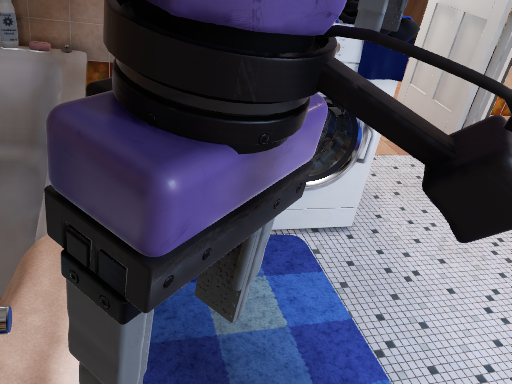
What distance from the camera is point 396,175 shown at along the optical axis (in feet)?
8.487

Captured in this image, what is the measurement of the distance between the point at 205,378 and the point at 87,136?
1.243 meters

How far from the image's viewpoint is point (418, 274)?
1.820m

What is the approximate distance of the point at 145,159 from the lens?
0.116 metres

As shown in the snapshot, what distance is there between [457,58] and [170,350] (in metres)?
2.633

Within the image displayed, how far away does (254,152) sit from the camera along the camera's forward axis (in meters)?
0.137

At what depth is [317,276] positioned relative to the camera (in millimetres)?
1695

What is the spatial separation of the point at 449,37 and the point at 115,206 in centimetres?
336.0

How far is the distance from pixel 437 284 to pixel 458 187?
1.827m

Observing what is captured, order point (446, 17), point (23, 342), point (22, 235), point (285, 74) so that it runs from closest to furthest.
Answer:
point (285, 74)
point (23, 342)
point (22, 235)
point (446, 17)

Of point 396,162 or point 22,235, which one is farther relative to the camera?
point 396,162

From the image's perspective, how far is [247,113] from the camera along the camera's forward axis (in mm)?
124

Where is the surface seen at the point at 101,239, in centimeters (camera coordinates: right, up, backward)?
(-4.6, -1.4, -13.5)

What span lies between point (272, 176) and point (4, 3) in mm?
1974

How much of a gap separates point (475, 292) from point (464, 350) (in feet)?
1.142

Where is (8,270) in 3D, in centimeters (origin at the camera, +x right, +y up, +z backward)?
(-71.8, -22.8, -132.7)

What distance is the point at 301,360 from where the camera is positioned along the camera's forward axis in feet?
4.430

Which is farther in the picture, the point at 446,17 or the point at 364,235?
the point at 446,17

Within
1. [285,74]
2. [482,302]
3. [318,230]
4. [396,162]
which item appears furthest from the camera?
[396,162]

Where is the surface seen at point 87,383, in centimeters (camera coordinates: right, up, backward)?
(-7.0, -8.0, -19.1)

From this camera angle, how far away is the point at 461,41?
2.941 metres

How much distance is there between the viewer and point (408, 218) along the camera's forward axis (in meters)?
2.190

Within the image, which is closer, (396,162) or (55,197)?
(55,197)
